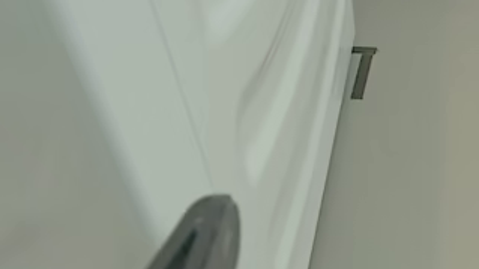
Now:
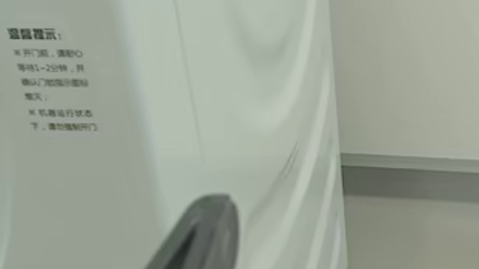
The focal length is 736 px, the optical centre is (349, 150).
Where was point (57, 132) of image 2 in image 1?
out of view
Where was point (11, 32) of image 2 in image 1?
out of view
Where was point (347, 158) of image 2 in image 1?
out of view
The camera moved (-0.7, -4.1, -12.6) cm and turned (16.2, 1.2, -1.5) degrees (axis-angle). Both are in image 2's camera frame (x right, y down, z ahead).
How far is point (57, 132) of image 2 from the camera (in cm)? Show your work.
In image 1: out of view, so can't triangulate
Depth by eye ~ 29.4 cm
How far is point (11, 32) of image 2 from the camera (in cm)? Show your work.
In image 1: out of view, so can't triangulate
Depth by eye ~ 27.5 cm
